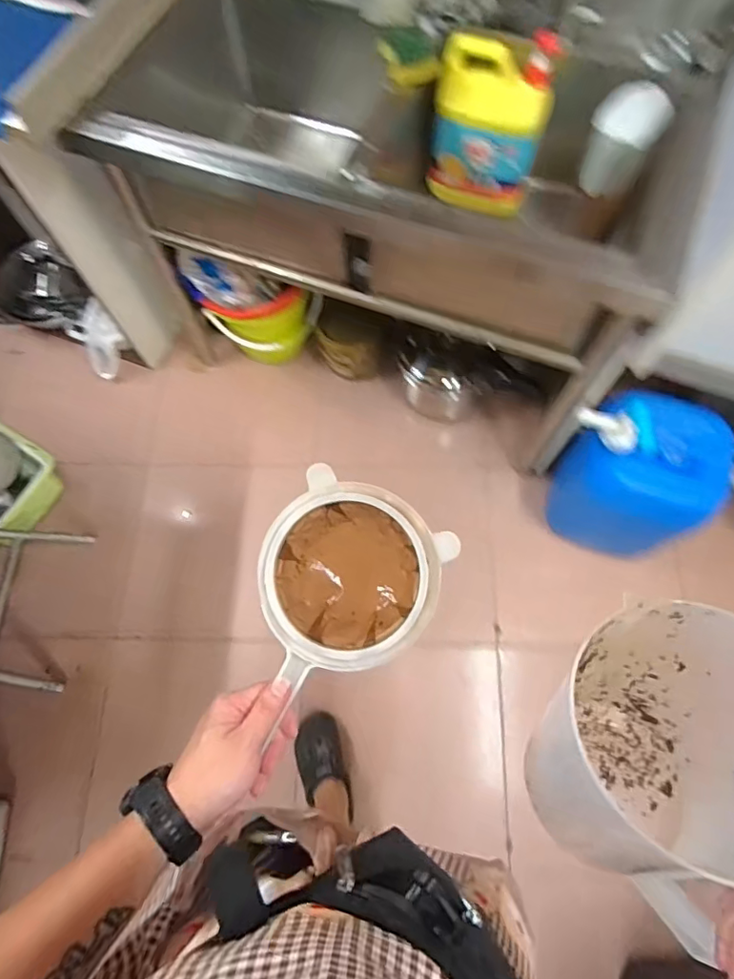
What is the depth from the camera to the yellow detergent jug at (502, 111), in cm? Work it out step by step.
Edge pixels: (540, 29), (508, 216)
True size across the view ≈ 37.6 cm
Size in pixels = √((540 − 508)² + (216 − 29)²) = 190 px
Focal length ≈ 540 px
Distance from the camera = focal length × true size ÷ size in pixels = 540 × 37.6 ÷ 190 = 106.9 cm
